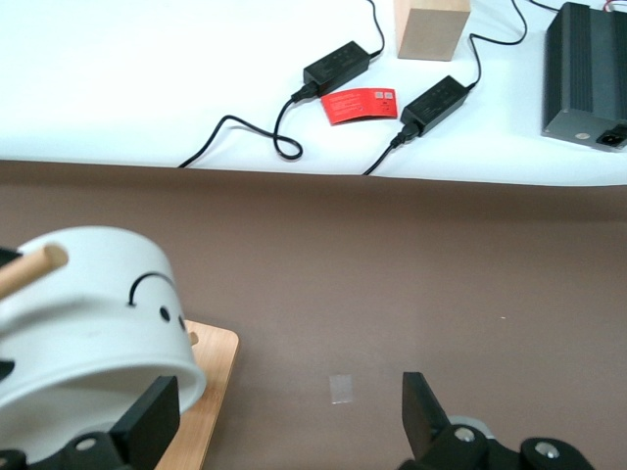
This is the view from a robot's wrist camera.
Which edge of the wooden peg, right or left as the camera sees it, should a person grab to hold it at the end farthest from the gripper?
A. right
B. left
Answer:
B
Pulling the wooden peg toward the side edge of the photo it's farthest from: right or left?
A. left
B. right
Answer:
B
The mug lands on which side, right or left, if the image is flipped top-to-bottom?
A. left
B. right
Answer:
A
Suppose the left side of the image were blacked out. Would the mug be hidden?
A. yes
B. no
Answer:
A
